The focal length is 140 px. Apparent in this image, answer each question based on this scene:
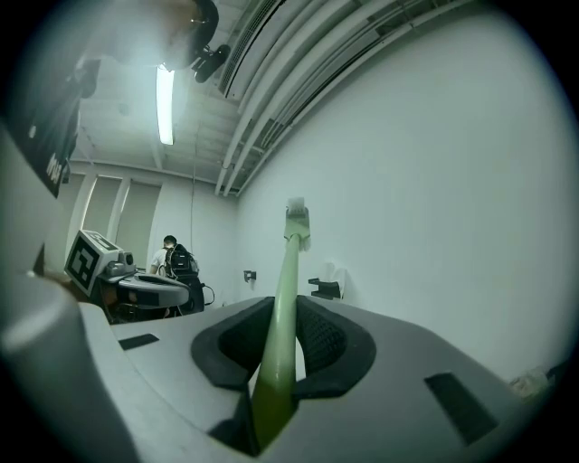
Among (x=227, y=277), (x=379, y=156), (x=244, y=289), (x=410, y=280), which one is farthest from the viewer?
(x=227, y=277)

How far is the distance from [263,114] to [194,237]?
2.132 m

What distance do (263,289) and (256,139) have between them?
168.5 cm

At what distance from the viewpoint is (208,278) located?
6.605 ft

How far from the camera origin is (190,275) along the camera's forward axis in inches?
50.97

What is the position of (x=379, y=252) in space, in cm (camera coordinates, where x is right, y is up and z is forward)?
(39.9, -10.6, 53.6)

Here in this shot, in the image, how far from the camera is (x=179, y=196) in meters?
2.070

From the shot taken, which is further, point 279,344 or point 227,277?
point 227,277

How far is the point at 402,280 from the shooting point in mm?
438

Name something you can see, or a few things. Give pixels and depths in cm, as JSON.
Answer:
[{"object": "handle", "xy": [282, 307], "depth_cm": 9.8}]

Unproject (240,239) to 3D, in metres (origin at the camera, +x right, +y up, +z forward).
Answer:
(-0.824, -0.170, 2.188)

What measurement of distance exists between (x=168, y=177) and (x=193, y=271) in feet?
6.490

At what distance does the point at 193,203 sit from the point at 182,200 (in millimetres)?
211

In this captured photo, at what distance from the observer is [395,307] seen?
1.428 ft

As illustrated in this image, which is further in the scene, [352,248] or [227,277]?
[227,277]

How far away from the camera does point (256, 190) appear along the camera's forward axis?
1.837 metres

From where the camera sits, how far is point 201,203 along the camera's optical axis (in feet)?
7.475

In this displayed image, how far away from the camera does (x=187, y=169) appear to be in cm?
201.2
